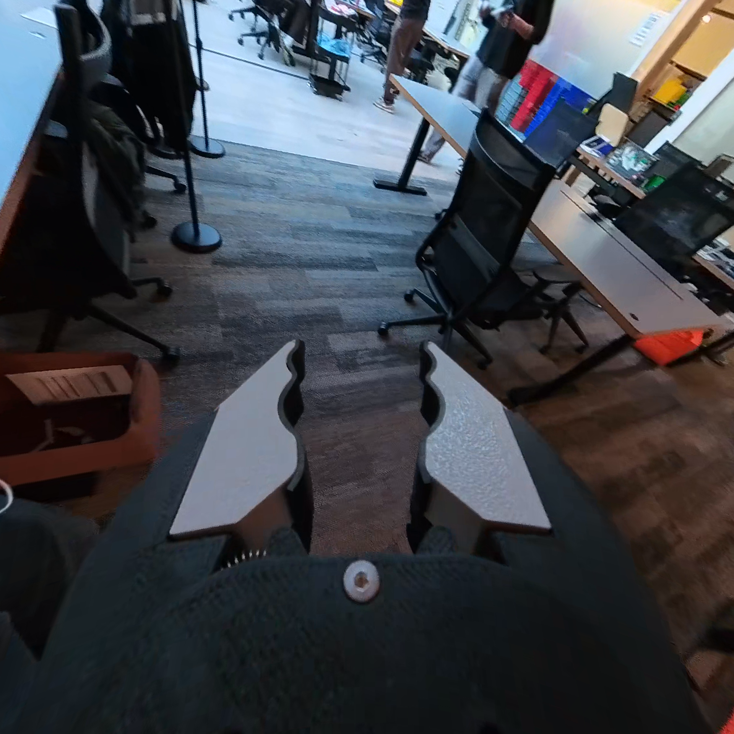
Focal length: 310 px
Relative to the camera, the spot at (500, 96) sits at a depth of 9.2 feet.
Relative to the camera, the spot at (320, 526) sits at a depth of 3.6 feet.
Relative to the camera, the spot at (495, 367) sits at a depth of 6.1 feet.
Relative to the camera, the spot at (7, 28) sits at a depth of 2.8 feet.
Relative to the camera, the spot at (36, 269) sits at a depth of 2.6 feet.
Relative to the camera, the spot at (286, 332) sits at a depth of 5.1 feet.
